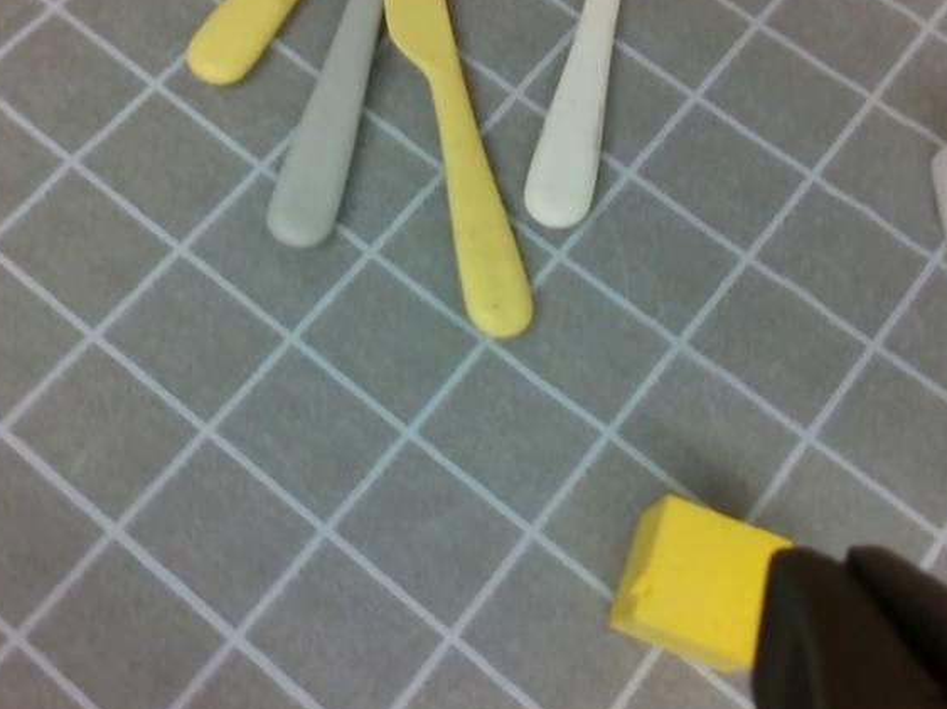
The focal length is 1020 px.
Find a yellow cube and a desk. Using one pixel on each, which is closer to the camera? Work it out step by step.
Yellow cube: pixel (696, 583), depth ≈ 27.3 cm
Desk: pixel (149, 428), depth ≈ 31.3 cm
Compare the depths: 27.3 < 31.3
Answer: yellow cube
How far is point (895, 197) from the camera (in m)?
0.351
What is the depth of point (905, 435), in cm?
32.6
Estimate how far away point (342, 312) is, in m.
0.327
